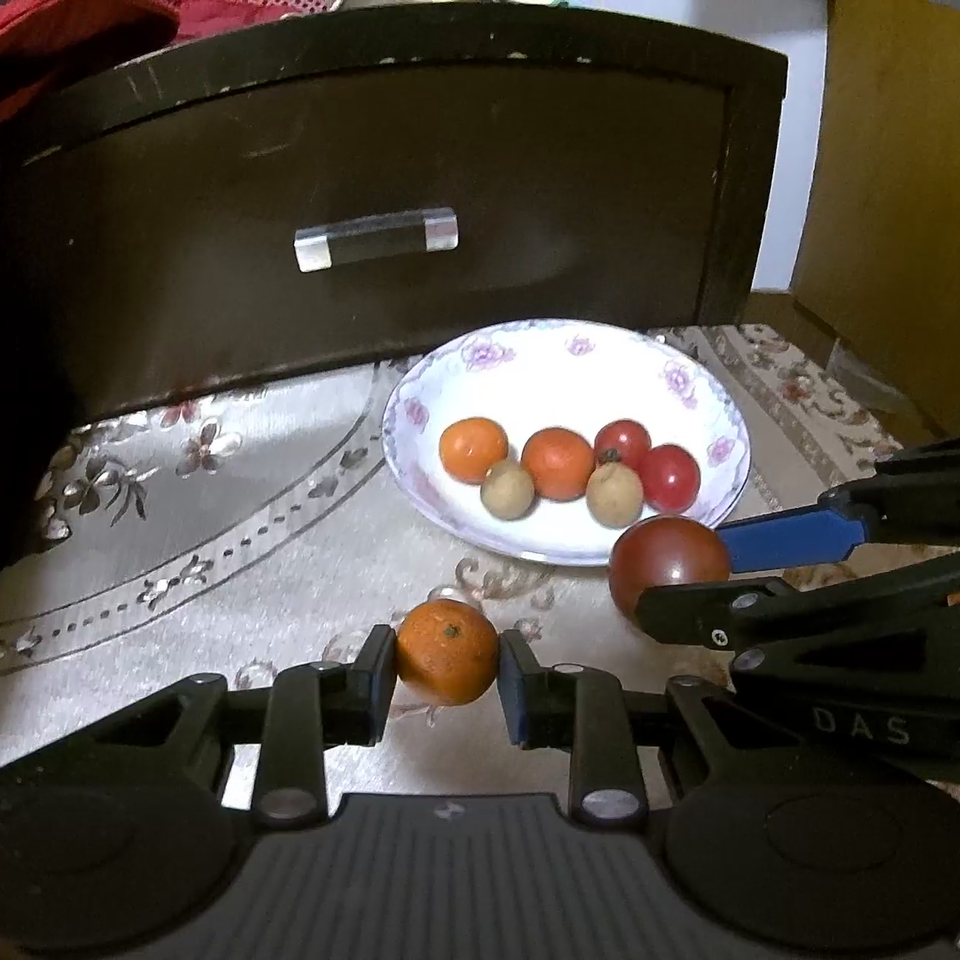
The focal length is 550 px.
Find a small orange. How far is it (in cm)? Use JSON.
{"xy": [560, 461], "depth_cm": 24.3}
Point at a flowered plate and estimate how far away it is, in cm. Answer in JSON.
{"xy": [531, 374], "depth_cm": 31.8}
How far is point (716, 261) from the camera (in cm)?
32.6
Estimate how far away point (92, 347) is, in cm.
29.2
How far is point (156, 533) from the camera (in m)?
0.267
